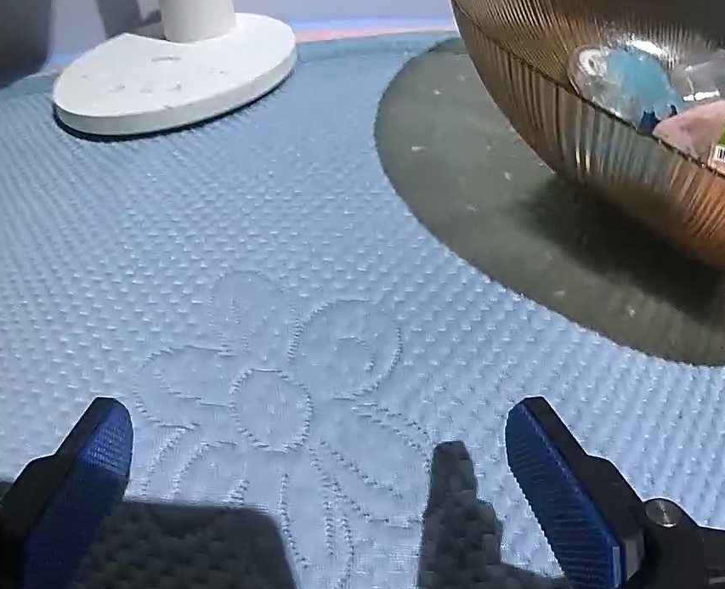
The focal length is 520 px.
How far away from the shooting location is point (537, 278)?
18.4cm

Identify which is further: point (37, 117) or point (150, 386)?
point (37, 117)

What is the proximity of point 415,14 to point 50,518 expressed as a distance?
1.319ft

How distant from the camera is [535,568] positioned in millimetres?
119

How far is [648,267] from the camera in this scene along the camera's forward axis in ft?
0.610

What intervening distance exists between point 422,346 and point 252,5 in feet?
1.029

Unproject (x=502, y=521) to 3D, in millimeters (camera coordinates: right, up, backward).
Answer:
(38, -61, -128)

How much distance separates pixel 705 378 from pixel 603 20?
0.239 metres

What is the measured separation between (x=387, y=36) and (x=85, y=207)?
21.7cm

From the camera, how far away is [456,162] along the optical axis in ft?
0.747

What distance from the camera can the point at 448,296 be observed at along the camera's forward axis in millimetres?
179

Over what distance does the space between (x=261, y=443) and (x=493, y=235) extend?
0.116 meters

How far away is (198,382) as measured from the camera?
0.513 feet

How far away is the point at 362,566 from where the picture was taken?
12.1cm

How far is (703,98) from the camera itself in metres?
0.235

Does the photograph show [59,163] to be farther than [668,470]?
Yes

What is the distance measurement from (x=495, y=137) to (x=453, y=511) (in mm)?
178

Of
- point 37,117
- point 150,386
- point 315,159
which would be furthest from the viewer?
point 37,117

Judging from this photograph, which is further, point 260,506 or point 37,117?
point 37,117

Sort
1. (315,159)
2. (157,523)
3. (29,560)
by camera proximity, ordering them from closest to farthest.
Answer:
(29,560) < (157,523) < (315,159)

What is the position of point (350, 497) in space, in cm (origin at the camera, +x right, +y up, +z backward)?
(-0.2, -5.4, -13.4)

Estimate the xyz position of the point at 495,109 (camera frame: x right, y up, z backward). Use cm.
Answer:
(7.1, 9.6, -25.7)

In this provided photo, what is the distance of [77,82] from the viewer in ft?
0.877
